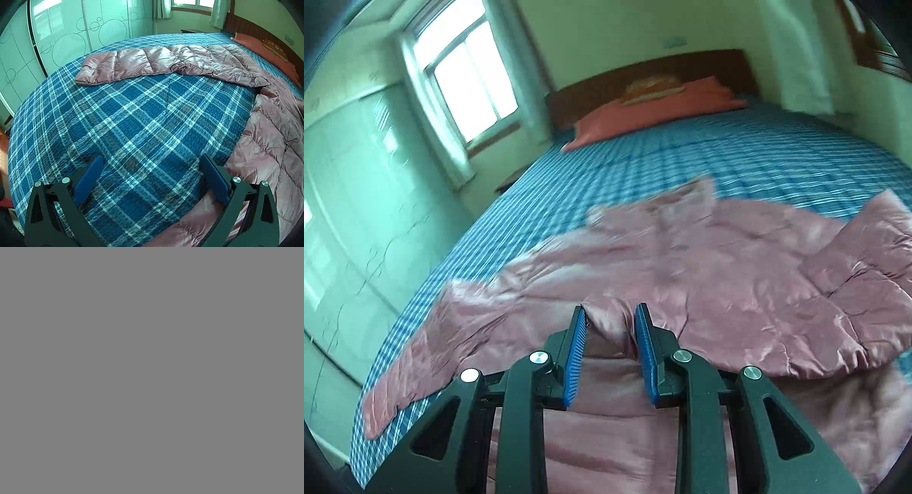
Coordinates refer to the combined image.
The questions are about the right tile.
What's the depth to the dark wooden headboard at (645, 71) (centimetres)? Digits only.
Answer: 115
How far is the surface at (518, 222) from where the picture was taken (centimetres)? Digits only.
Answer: 56
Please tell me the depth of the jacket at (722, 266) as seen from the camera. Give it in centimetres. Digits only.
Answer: 21
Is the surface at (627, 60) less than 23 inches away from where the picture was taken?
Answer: no
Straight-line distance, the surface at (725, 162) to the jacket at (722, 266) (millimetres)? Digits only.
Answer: 347
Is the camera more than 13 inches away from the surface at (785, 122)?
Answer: yes
